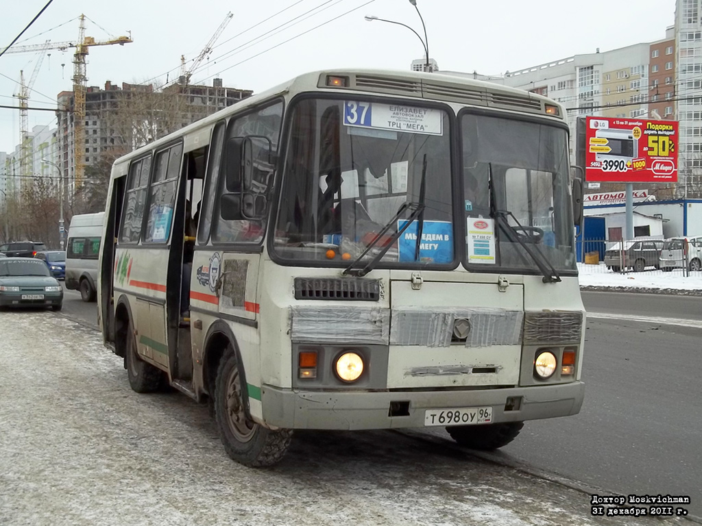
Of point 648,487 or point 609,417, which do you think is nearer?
point 648,487

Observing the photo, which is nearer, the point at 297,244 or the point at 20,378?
the point at 297,244

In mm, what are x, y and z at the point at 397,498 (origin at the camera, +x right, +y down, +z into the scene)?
(295, 1481, 5121)

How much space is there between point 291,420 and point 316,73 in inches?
86.8

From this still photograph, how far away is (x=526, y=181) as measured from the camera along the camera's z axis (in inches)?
226

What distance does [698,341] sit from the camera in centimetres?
1350

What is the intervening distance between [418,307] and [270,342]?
3.17 ft

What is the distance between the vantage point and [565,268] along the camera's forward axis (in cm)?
581

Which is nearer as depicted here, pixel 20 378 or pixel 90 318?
pixel 20 378

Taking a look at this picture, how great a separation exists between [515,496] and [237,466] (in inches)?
76.8

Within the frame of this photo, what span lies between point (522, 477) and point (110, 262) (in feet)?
21.9

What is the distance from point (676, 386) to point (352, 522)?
6.16 m

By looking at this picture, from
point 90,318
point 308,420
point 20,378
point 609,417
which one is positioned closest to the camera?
point 308,420

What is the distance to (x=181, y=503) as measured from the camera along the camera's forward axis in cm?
493

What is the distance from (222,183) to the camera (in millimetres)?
6242

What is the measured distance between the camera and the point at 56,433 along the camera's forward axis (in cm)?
686

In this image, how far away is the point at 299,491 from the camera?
17.1ft

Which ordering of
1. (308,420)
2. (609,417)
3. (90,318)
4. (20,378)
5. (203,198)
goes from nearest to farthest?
(308,420), (203,198), (609,417), (20,378), (90,318)

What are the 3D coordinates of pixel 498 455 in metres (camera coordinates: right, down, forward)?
(1.15, 1.51, 6.39)

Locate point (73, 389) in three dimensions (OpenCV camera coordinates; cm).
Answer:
(-313, 143, 918)

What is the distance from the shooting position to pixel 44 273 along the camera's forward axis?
2247 cm

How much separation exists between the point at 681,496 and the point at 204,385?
3.55m

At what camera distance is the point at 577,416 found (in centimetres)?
794
